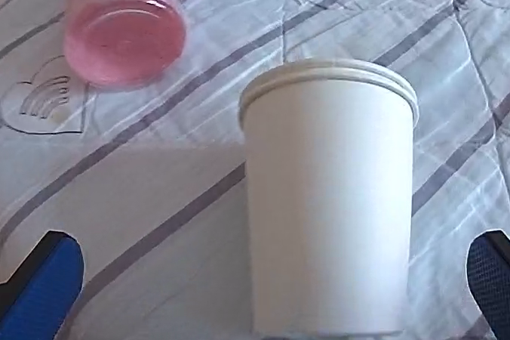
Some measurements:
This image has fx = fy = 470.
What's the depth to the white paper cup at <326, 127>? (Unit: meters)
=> 0.156 m
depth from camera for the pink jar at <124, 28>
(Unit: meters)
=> 0.230 m
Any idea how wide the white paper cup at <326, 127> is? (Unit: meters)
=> 0.058 m
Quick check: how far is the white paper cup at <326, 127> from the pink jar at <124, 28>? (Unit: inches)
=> 5.0 in
